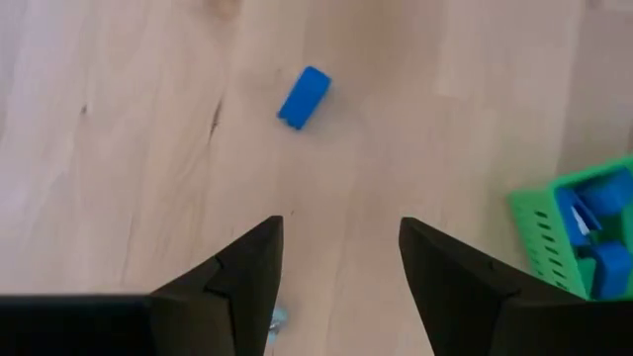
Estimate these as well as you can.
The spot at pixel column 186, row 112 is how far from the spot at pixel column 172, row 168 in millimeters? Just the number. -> 38
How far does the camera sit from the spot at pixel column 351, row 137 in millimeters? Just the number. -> 215
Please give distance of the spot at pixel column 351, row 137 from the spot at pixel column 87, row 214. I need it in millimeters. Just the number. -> 181
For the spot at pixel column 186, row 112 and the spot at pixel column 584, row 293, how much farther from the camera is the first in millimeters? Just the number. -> 41
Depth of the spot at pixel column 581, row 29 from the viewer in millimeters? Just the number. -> 221
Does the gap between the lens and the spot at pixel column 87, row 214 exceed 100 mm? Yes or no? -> Yes.
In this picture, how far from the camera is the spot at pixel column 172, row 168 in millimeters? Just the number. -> 211
